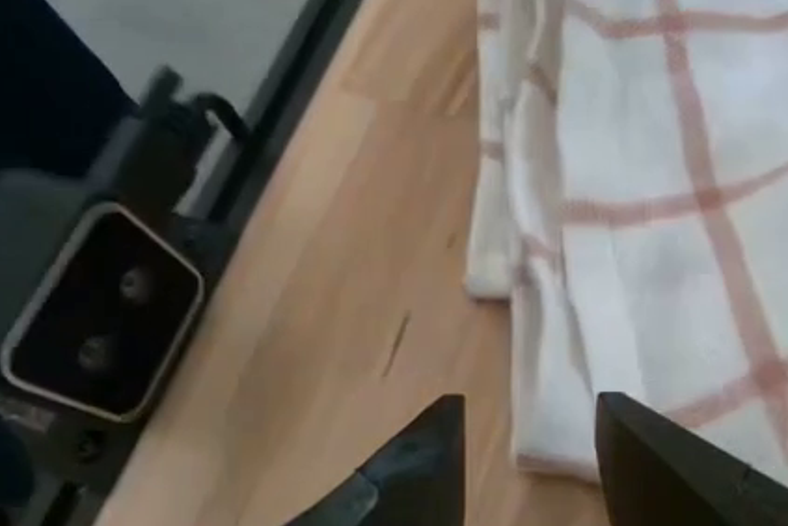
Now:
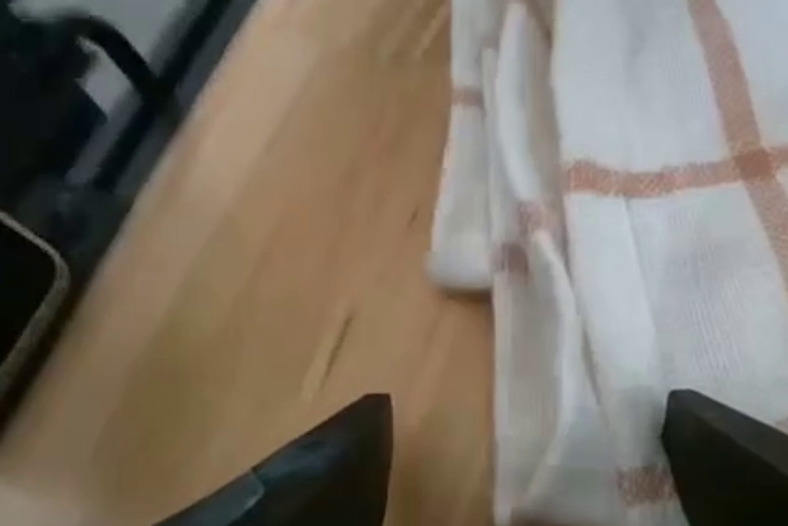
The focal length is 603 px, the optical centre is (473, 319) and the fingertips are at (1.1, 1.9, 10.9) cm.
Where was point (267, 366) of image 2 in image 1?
[347, 353]
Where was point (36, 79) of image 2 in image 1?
[182, 148]
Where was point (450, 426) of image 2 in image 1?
[480, 395]
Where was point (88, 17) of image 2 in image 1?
[211, 95]
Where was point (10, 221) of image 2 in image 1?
[176, 254]
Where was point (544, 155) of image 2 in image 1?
[549, 195]
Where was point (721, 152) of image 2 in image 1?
[685, 189]
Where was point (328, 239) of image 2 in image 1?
[388, 259]
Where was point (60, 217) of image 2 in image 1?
[192, 244]
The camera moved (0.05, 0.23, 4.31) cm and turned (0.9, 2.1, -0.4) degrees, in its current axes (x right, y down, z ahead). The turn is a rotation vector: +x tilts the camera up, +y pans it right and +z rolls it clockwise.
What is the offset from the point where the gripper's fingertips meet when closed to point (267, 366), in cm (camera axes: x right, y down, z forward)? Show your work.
In image 1: (347, 353)
Lens distortion: small
With the camera's turn undone = (347, 353) rotated by (-0.9, -2.1, 0.4) degrees = (323, 362)
Shift in x = 323 − 267 = 56 px
Pixels from centre = 323 − 473 = -150 px
Depth = (focal length × move right − pixels from centre × move ahead) ÷ shift = (603 × 0.05 − (-150) × 4.31) ÷ 56 = (30.15 − (-646.5)) ÷ 56 = 676.65 ÷ 56 = 12.1 cm
Right of the camera = (x − centre x) × depth ÷ focal length = (267 − 473) × 12.1 ÷ 603 = -4.1 cm
Down from the camera = (y − centre y) × depth ÷ focal length = (366 − 319) × 12.1 ÷ 603 = 0.9 cm
From the fingertips = (right, down, depth) − fingertips = (-4.1, 0.9, 12.1) − (1.1, 1.9, 10.9) = (-5.2, -1.0, 1.2) cm
If I closed now, would that point be between the fingertips? no
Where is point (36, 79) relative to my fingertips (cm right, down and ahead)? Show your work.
In image 1: (182, 148)
Lens distortion: small
With the camera's turn undone = (182, 148) rotated by (-0.9, -2.1, 0.4) degrees = (157, 153)
Shift in x = 157 − 36 = 121 px
Pixels from centre = 157 − 473 = -316 px
Depth = (focal length × move right − pixels from centre × move ahead) ÷ shift = (603 × 0.05 − (-316) × 4.31) ÷ 121 = (30.15 − (-1361.96)) ÷ 121 = 1392.11 ÷ 121 = 11.5 cm
Right of the camera ≈ -8.5 cm
Down from the camera ≈ -4.7 cm
From the fingertips = (right, down, depth) − fingertips = (-8.5, -4.7, 11.5) − (1.1, 1.9, 10.9) = (-9.6, -6.6, 0.6) cm
If I closed now, would that point be between the fingertips? no
